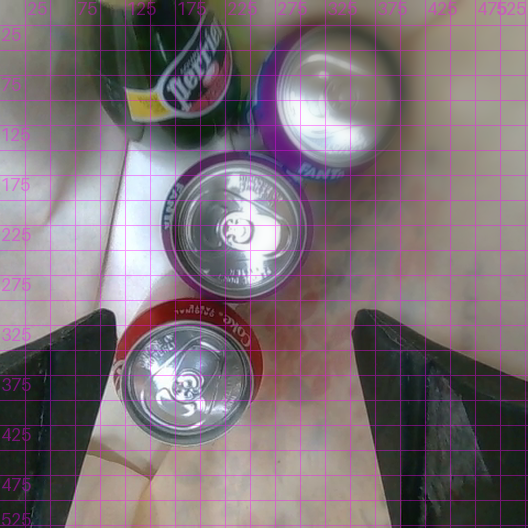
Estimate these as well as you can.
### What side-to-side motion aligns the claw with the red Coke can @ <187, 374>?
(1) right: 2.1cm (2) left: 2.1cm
2

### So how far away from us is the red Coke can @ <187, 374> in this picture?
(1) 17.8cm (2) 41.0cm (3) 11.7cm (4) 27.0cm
1

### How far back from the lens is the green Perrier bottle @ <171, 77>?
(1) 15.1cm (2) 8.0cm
1

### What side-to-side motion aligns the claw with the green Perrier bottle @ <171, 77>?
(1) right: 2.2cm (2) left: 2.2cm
2

